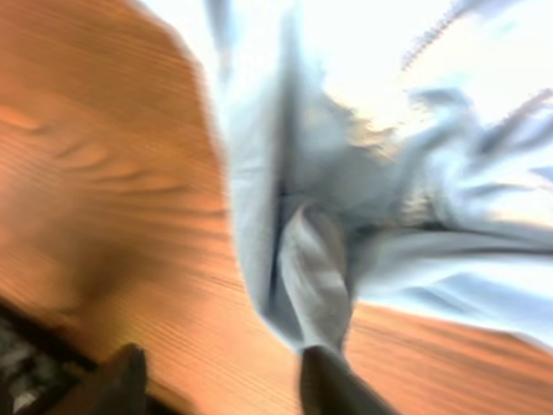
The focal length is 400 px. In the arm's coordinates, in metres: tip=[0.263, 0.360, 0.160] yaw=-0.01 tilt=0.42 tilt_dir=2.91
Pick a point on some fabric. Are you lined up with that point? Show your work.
Fabric: pixel (416, 115)
Spot straight below the gripper: (334, 194)
Error right in the image ≈ 0.038 m
Error up in the image ≈ 0.047 m
Image right, in the arm's axes = (cos(yaw), sin(yaw)) = (cos(-0.01), sin(-0.01)) = (1.000, -0.010)
Image up, in the arm's axes = (-sin(yaw), cos(yaw)) = (0.010, 1.000)
Move = error right * image right + error up * image up = 0.038 * (1.000, -0.010) + 0.047 * (0.010, 1.000) = (0.038, 0.047) m
Goal = tip + move = (0.263, 0.360) + (0.038, 0.047) = (0.301, 0.407) m
Distance to move = sqrt(0.038^2 + 0.047^2) = 0.060 m
Lined up (within 0.02 m)? 0.060 >= 0.02, so no
